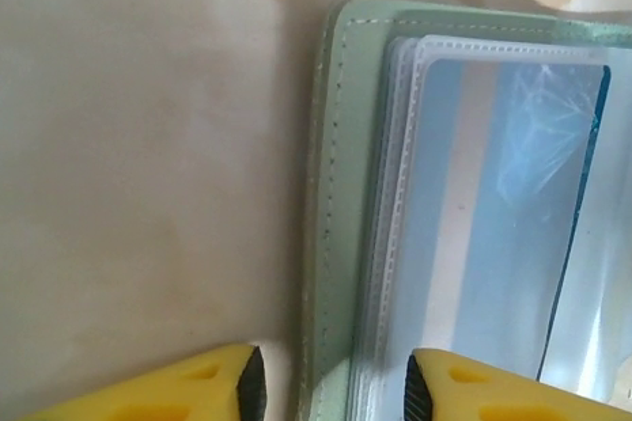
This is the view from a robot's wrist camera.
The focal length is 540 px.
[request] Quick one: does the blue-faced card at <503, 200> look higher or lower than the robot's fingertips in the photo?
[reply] Higher
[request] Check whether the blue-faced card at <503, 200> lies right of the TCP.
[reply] Yes
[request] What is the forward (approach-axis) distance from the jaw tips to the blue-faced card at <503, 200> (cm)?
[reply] Roughly 3.0 cm
